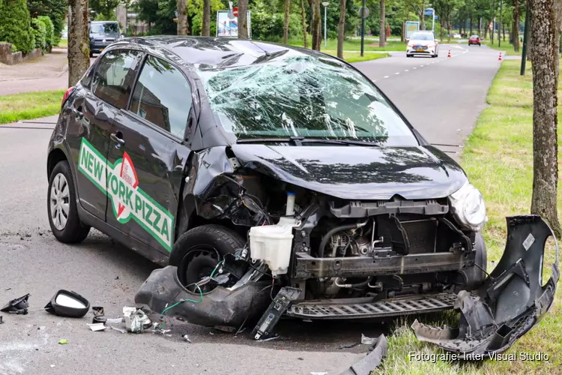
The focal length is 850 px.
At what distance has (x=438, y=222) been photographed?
17.5ft

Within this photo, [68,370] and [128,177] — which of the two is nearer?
[68,370]

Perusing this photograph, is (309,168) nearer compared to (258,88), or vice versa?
(309,168)

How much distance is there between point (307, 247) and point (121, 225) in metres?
1.96

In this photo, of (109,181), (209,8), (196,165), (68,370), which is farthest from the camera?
(209,8)

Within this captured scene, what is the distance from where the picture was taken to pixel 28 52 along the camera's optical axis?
122 ft

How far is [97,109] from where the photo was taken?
6.88m

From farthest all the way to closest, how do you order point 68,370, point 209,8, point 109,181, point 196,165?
point 209,8 > point 109,181 > point 196,165 > point 68,370

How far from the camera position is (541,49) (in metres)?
7.90

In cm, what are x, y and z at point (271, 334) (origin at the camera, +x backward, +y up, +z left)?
(-511, -88, 6)

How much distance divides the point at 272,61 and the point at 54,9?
42260 mm

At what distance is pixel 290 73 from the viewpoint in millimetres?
6551

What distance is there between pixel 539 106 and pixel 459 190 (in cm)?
316

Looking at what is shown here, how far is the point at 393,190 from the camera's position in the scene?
5.04 m

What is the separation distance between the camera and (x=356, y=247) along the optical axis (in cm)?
511

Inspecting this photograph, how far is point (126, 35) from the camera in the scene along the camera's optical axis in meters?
67.0

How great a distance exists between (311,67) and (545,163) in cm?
277

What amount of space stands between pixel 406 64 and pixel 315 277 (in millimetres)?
42401

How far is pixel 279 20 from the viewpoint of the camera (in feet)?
203

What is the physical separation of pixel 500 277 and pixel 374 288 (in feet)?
2.76

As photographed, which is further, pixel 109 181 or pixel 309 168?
pixel 109 181

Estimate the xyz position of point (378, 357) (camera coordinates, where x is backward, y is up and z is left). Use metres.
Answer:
(-4.59, -0.91, -0.52)

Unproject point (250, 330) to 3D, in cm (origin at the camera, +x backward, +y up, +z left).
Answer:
(-525, -88, 19)
